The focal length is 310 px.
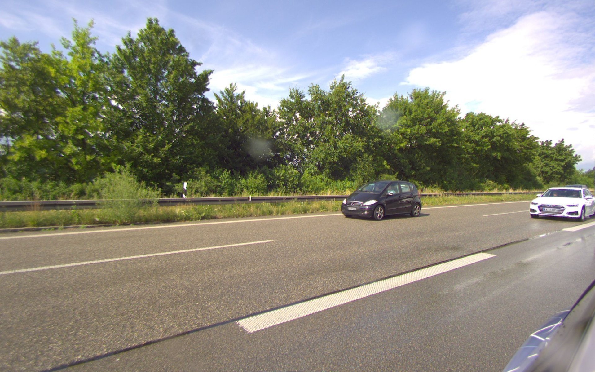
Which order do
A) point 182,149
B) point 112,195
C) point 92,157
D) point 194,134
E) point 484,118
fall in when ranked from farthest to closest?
point 484,118
point 194,134
point 182,149
point 92,157
point 112,195

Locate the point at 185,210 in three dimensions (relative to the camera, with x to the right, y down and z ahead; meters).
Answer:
(-4.15, 1.03, 11.83)

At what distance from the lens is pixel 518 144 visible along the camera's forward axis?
36484 millimetres

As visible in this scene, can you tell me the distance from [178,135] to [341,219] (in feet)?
30.6

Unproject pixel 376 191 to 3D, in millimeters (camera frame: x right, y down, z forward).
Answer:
(3332, 364, 12368)

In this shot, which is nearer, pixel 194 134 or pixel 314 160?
pixel 194 134

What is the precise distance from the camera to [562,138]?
51134mm

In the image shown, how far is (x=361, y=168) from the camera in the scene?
21879 mm

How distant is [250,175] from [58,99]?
1087 centimetres

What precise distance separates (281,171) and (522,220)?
463 inches

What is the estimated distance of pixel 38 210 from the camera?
9.40m

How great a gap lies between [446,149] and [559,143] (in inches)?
1471

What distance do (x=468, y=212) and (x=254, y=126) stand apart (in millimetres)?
13315

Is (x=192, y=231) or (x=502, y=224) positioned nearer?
(x=192, y=231)

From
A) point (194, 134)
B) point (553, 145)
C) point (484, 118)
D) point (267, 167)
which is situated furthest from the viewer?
point (553, 145)

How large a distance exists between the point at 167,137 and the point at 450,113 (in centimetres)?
2358

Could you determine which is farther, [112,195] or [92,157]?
[92,157]

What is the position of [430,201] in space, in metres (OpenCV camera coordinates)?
(9.58, 1.31, 21.56)

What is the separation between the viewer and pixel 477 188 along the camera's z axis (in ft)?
107

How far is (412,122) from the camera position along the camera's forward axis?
26.8 meters

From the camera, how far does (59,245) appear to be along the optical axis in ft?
21.7

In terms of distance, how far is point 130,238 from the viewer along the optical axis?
7593 millimetres

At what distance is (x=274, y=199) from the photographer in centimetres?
1450
